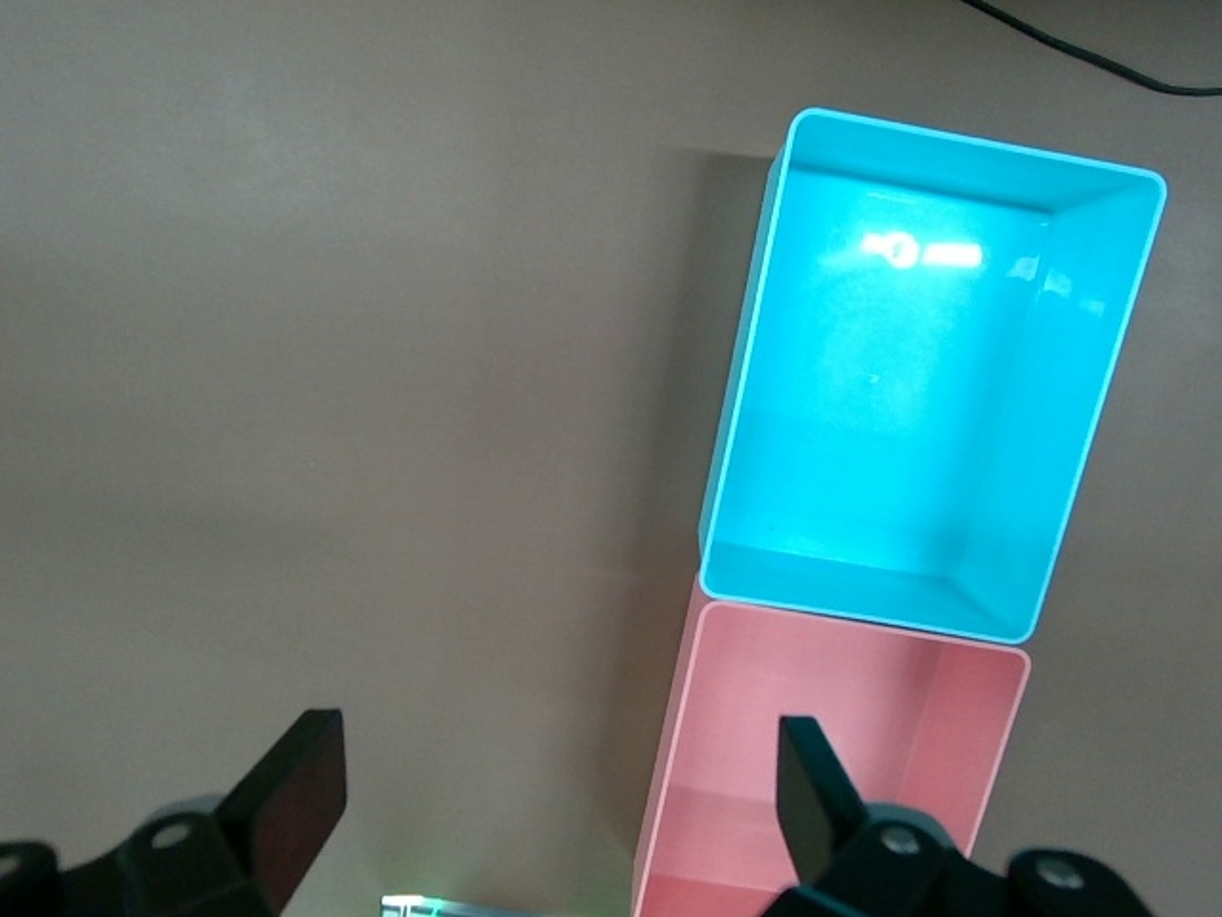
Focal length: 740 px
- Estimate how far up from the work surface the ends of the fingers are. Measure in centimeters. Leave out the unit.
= 43.1
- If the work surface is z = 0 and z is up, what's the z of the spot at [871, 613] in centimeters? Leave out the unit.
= 9.2
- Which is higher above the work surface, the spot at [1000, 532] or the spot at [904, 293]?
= spot at [1000, 532]
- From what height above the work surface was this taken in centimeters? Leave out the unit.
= 57.9
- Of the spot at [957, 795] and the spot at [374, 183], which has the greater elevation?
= spot at [957, 795]
